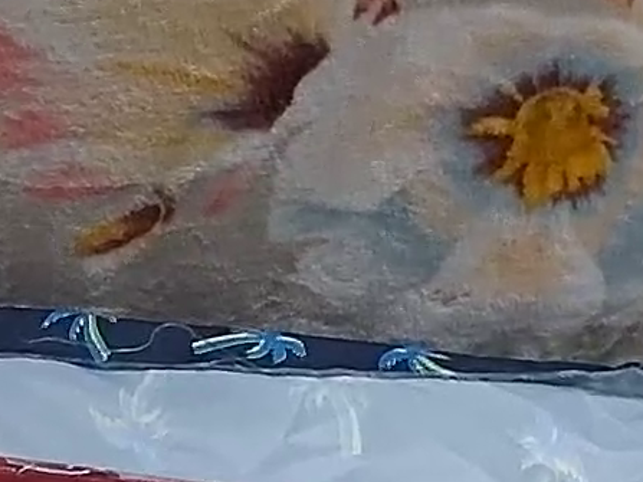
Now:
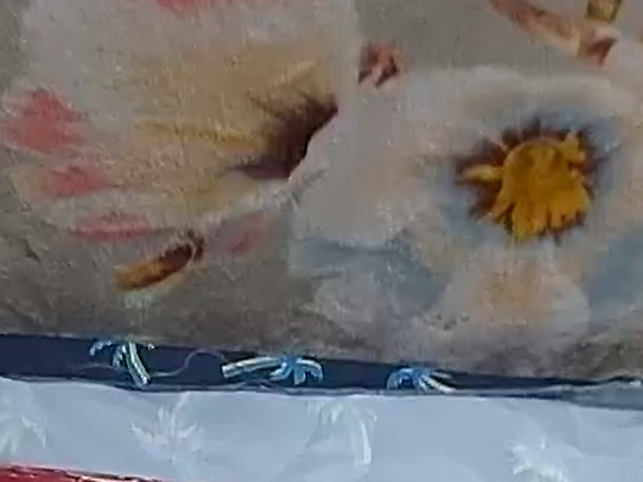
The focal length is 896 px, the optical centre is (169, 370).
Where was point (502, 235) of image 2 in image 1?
[512, 198]
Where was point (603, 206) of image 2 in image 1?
[625, 168]
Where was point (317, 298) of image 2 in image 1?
[300, 268]
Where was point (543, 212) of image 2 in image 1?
[558, 173]
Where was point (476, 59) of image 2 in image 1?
out of view
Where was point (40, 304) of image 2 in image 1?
out of view
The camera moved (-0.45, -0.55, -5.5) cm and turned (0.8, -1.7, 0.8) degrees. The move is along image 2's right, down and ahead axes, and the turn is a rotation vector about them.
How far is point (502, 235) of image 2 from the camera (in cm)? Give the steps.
In image 1: (512, 198)
Lens distortion: too large to triangulate
Estimated depth ≈ 42.1 cm
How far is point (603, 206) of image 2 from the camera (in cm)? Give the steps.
In image 1: (625, 168)
Lens distortion: too large to triangulate
Estimated depth ≈ 39.8 cm
